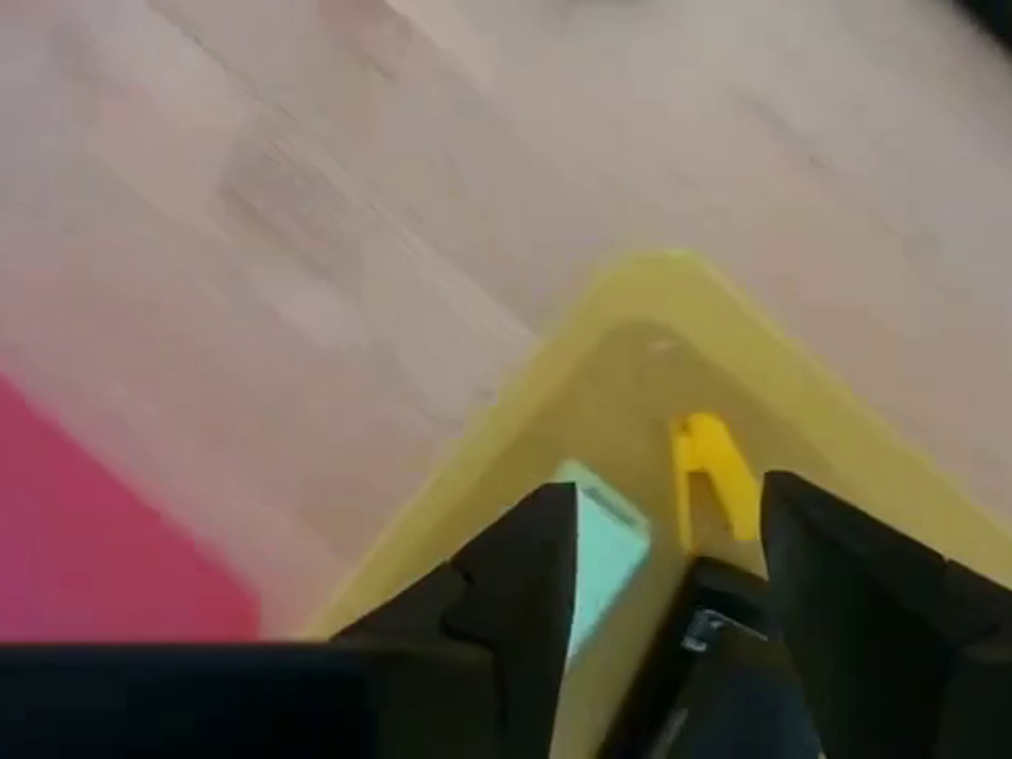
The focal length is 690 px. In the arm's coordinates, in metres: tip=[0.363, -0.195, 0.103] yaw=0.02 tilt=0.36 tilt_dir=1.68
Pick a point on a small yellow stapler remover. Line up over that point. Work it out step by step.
Small yellow stapler remover: pixel (711, 469)
Where the gripper would land: (650, 446)
Offset right in the image ~ 0.018 m
Offset up in the image ~ -0.006 m
Image right, in the arm's axes = (cos(yaw), sin(yaw)) = (cos(0.02), sin(0.02)) = (1.000, 0.020)
Image up, in the arm's axes = (-sin(yaw), cos(yaw)) = (-0.020, 1.000)
Move = offset right * image right + offset up * image up = 0.018 * (1.000, 0.020) + (-0.006) * (-0.020, 1.000) = (0.018, -0.006) m
New position = tip + move = (0.363, -0.195) + (0.018, -0.006) = (0.381, -0.201) m
Distance to move = sqrt(0.018**2 + (-0.006)**2) = 0.019 m
Already lined up (within 0.02 m)? 0.019 < 0.02, so yes
